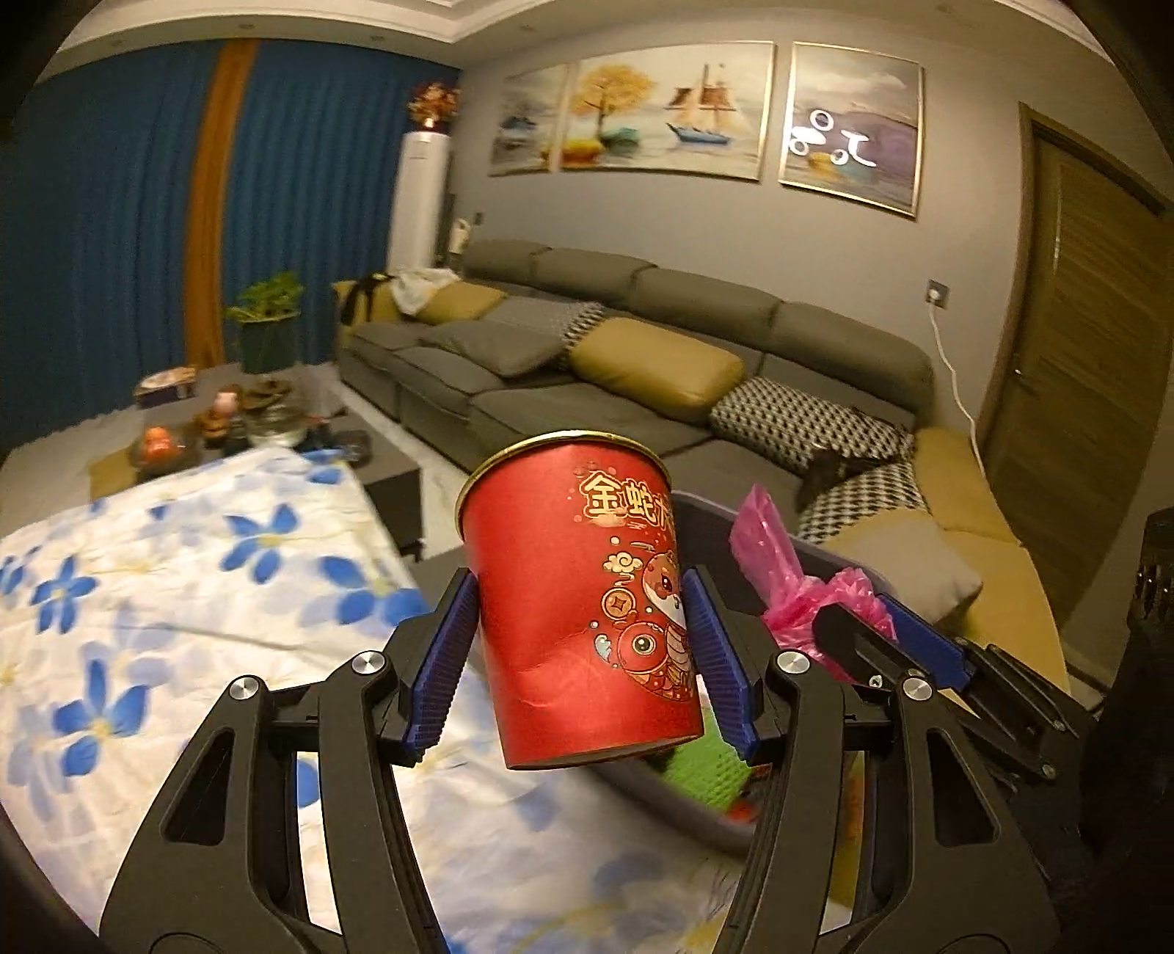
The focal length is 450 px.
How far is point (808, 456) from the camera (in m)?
1.170
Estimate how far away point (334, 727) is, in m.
0.053
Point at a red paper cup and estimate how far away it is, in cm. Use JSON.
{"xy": [564, 521], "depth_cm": 10.6}
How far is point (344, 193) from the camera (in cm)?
233.7
